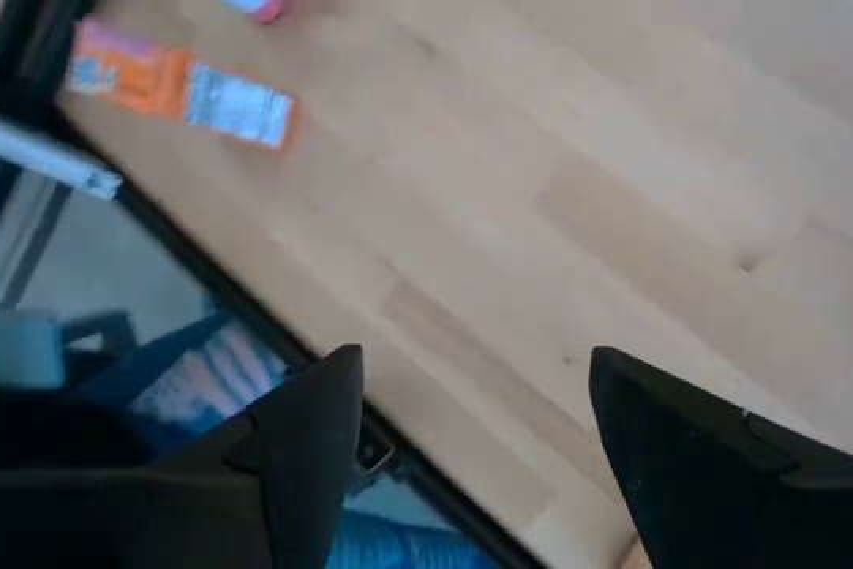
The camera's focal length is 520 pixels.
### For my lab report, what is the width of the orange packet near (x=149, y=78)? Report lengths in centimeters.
3.9 centimeters

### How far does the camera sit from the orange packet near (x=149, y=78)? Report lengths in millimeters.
280 millimeters

